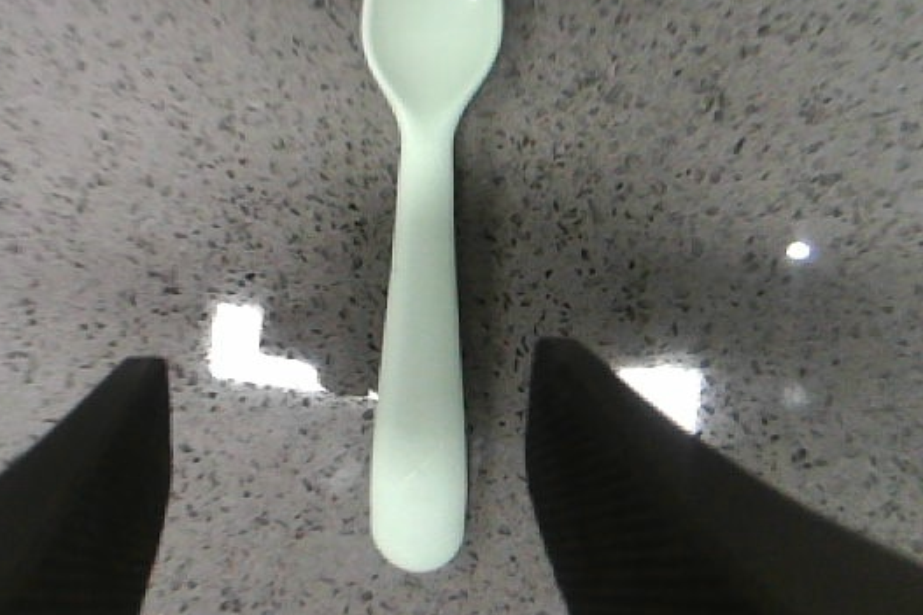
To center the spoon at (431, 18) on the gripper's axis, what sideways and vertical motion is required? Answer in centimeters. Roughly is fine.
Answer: 2 centimeters to the right, 4 centimeters up
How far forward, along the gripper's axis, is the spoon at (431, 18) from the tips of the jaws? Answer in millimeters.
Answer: around 96 millimeters
